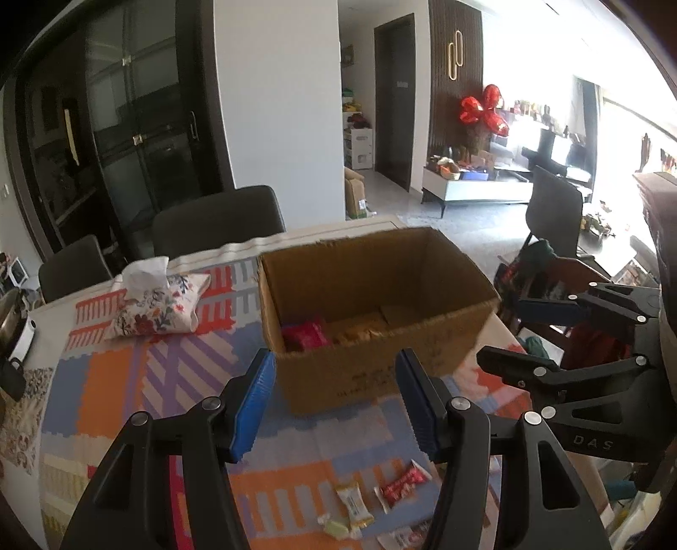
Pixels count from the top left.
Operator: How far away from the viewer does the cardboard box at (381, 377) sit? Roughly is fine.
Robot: About 260 mm from the camera.
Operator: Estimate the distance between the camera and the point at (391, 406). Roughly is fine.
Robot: The depth is 302 mm.
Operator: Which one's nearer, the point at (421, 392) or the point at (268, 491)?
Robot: The point at (421, 392) is nearer.
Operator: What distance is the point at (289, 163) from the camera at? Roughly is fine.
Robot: The camera is 1226 mm from the point at (289, 163).
